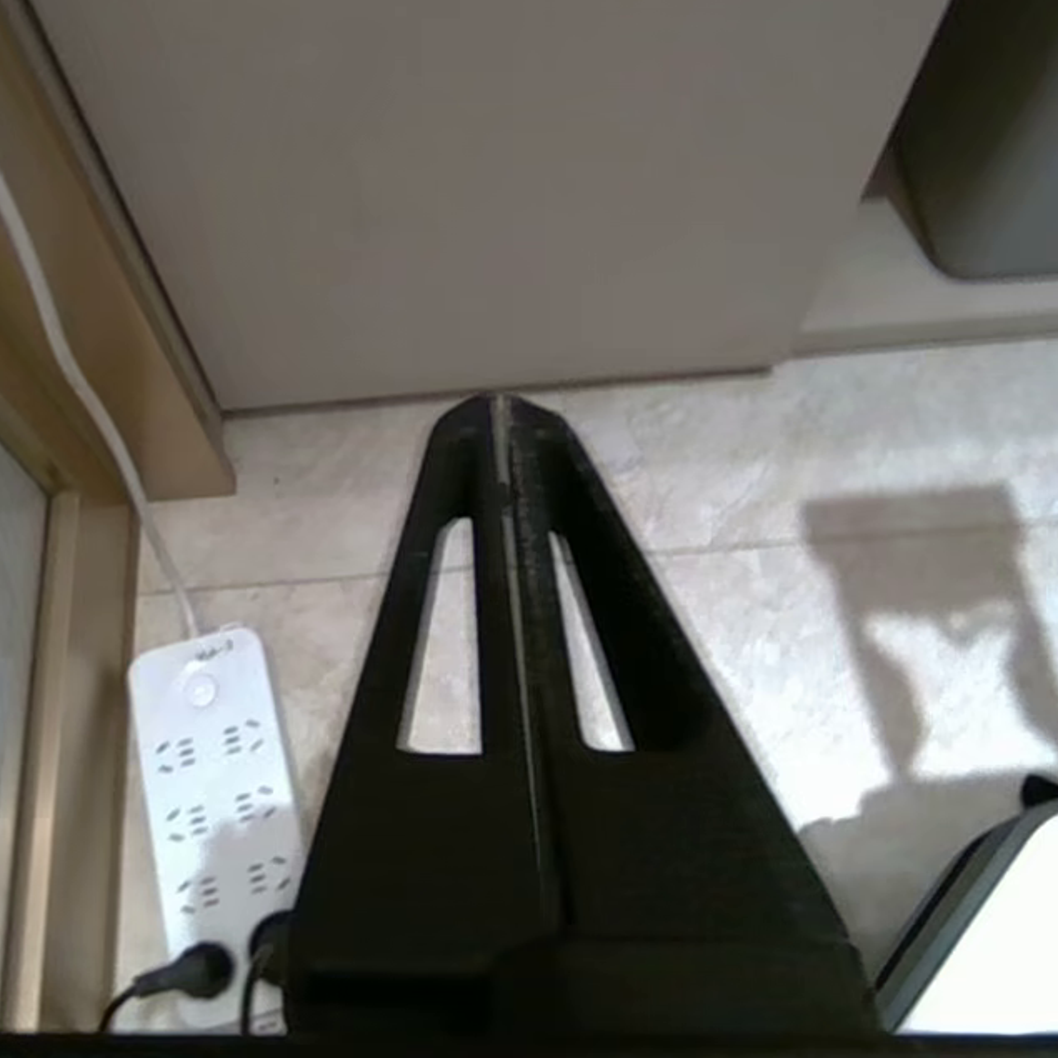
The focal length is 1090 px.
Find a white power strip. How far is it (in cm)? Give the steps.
Location: (225, 830)
Opposite edges: (197, 639), (246, 972)
Span in pixels = √((246 − 197)² + (972 − 639)²) = 337 px
Actual span ≈ 18.9 cm
Depth = focal length × actual span ÷ span in pixels = 1090 × 18.9 ÷ 337 = 61.1 cm
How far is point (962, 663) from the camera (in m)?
0.662
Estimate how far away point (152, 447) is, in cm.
67.6
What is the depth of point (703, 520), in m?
0.711
